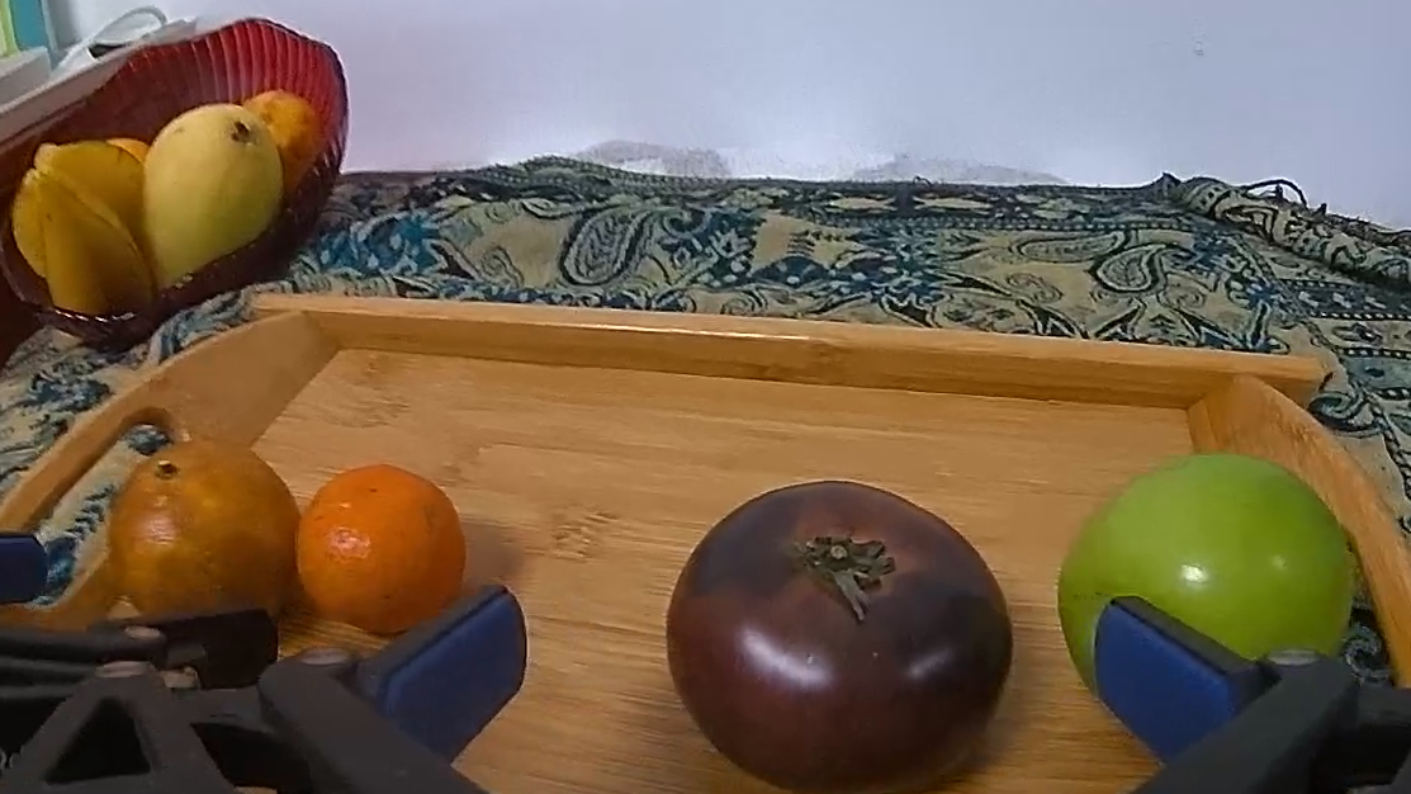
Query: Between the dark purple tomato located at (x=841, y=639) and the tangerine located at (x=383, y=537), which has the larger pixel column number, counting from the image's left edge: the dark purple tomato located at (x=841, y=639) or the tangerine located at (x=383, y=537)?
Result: the dark purple tomato
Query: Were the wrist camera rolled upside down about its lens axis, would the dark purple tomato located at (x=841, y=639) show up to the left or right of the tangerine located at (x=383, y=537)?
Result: left
